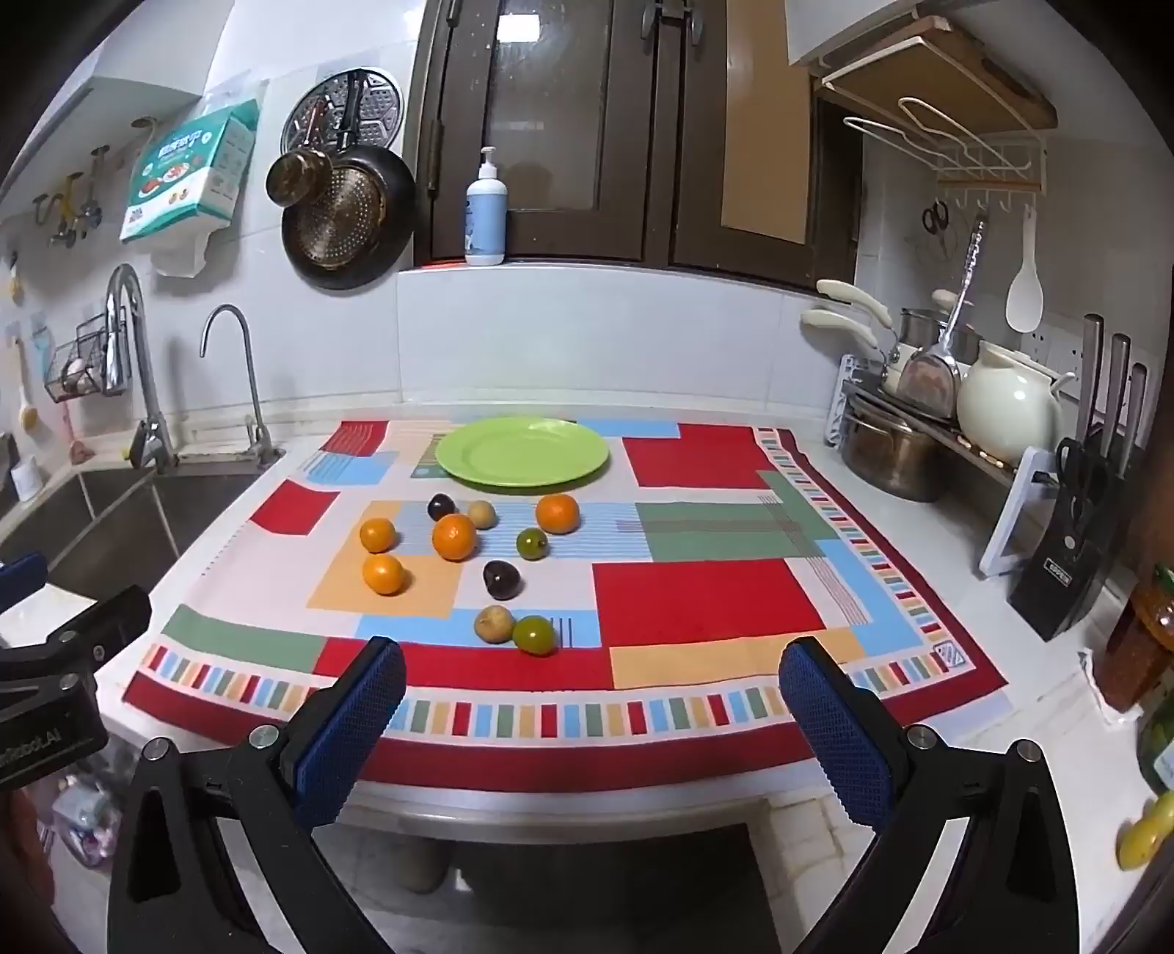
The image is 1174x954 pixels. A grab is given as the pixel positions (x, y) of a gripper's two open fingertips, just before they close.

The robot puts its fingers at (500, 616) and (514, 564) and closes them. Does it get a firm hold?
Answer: Yes

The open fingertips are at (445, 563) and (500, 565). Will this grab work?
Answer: No

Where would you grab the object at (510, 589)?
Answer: [[478, 573], [525, 600]]

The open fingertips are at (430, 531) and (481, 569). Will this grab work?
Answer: Yes

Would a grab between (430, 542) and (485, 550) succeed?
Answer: Yes

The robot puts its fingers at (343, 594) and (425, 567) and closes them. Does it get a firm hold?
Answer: Yes

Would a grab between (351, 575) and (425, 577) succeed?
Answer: Yes

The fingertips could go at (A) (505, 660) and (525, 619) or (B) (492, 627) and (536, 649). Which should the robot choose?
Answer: A

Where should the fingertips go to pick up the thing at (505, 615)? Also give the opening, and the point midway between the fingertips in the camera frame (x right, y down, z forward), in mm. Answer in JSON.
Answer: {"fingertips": [[503, 673], [525, 608]], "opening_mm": 64, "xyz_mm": [-55, 93, 302]}

